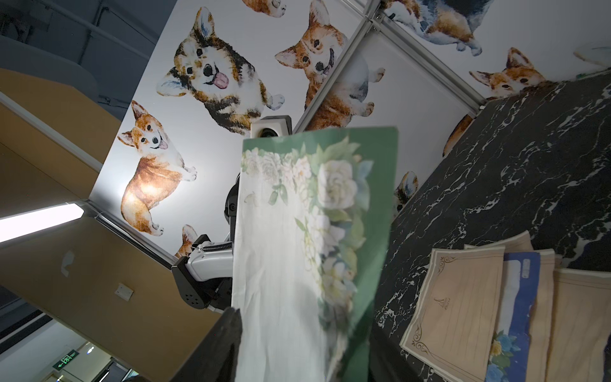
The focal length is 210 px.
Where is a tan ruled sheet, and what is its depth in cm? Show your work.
Location: (446, 338)
Endpoints: (417, 302), (495, 317)
Size in the image = √((495 − 417)² + (317 − 302)²) = 79 px
Physical size ≈ 12.8 cm
Distance from the camera = focal length × physical size ÷ size in the image = 210 × 12.8 ÷ 79 = 34.0 cm
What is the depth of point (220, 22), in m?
0.664
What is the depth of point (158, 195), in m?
0.796
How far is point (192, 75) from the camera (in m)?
0.702
